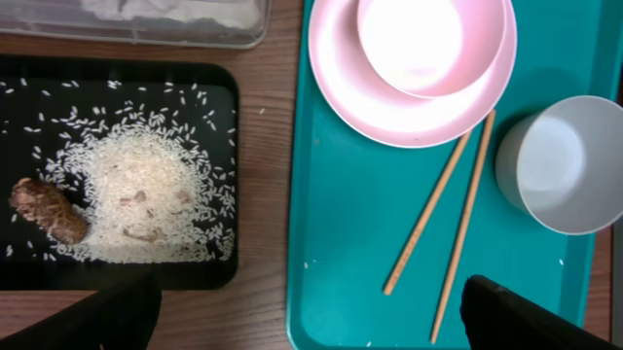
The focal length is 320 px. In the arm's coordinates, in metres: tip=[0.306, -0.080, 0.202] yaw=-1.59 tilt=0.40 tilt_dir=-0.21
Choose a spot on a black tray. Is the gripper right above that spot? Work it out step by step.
Black tray: pixel (29, 272)
Going straight down, the gripper lands at: (294, 198)
Gap right in the picture ≈ -0.237 m
Gap up in the picture ≈ -0.070 m
Picture right, in the arm's axes = (cos(yaw), sin(yaw)) = (cos(-1.59), sin(-1.59)) = (-0.019, -1.000)
Picture up, in the arm's axes = (-sin(yaw), cos(yaw)) = (1.000, -0.019)
Move = gap right * picture right + gap up * picture up = -0.237 * (-0.019, -1.000) + (-0.070) * (1.000, -0.019) = (-0.065, 0.238) m
Target = tip + move = (0.306, -0.080) + (-0.065, 0.238) = (0.241, 0.158) m
Length of the move = sqrt((-0.065)^2 + 0.238^2) = 0.247 m
Lined up (within 0.02 m)? 0.247 >= 0.02, so no
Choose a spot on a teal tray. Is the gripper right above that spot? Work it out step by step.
Teal tray: pixel (364, 181)
Going straight down, the gripper lands at: (294, 198)
Gap right in the picture ≈ 0.068 m
Gap up in the picture ≈ 0.014 m
Picture right, in the arm's axes = (cos(yaw), sin(yaw)) = (cos(-1.59), sin(-1.59)) = (-0.019, -1.000)
Picture up, in the arm's axes = (-sin(yaw), cos(yaw)) = (1.000, -0.019)
Move = gap right * picture right + gap up * picture up = 0.068 * (-0.019, -1.000) + 0.014 * (1.000, -0.019) = (0.013, -0.068) m
Target = tip + move = (0.306, -0.080) + (0.013, -0.068) = (0.319, -0.148) m
Length of the move = sqrt(0.013^2 + (-0.068)^2) = 0.069 m
Lined up (within 0.02 m)? 0.069 >= 0.02, so no
